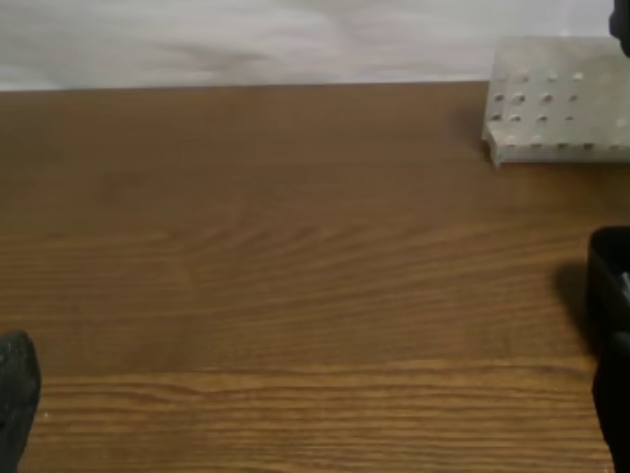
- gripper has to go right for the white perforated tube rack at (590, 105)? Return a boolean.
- true
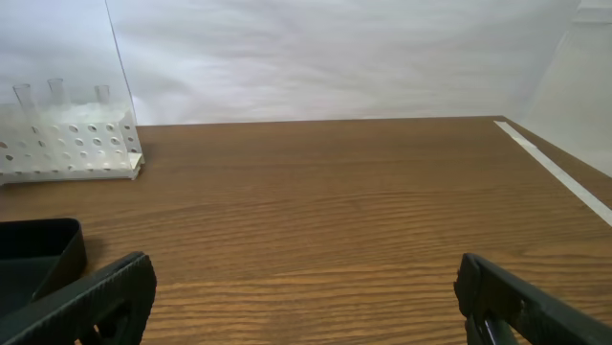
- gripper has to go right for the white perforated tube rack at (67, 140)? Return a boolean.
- false
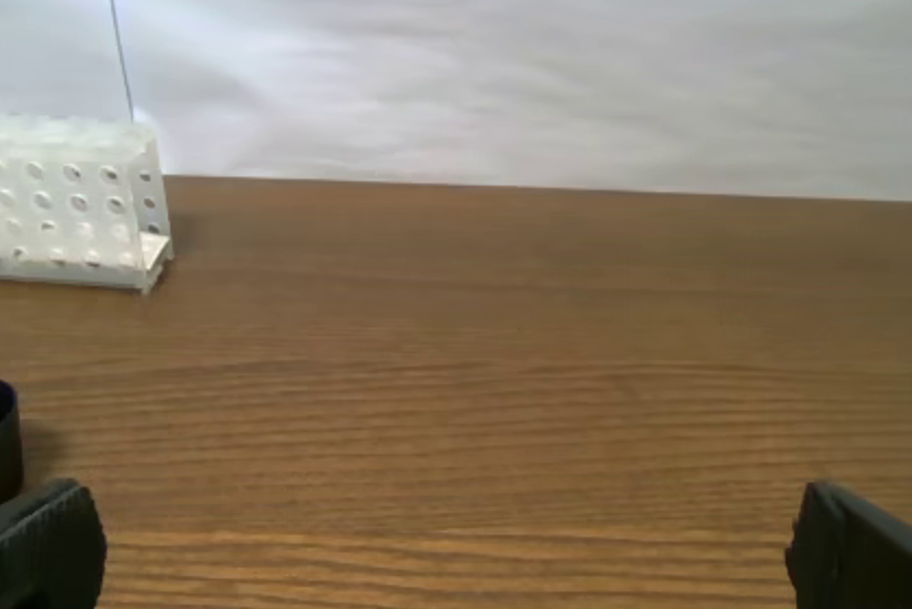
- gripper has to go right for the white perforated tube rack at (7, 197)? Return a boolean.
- false
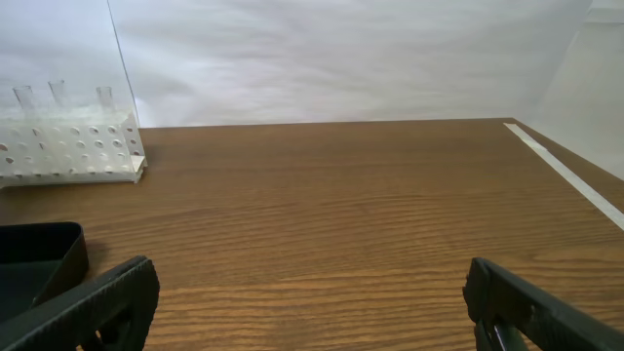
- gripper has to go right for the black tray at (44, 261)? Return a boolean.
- false
